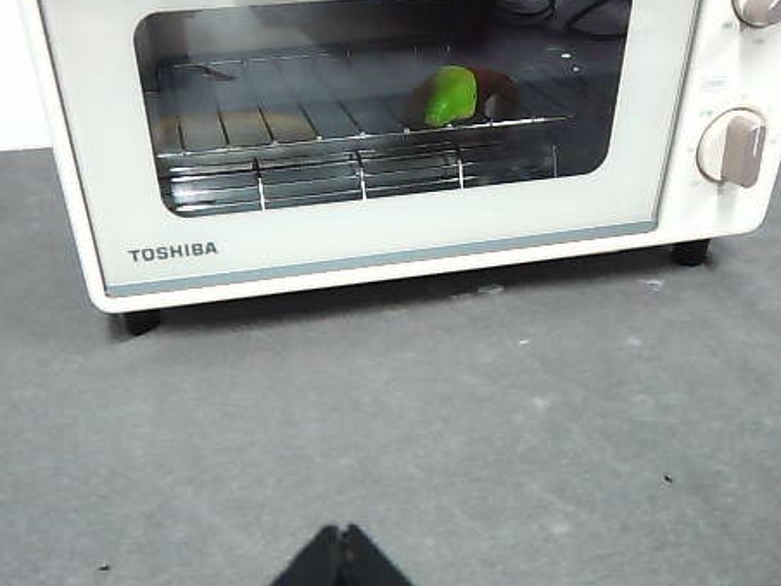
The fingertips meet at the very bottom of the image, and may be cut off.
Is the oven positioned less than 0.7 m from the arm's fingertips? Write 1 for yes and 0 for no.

1

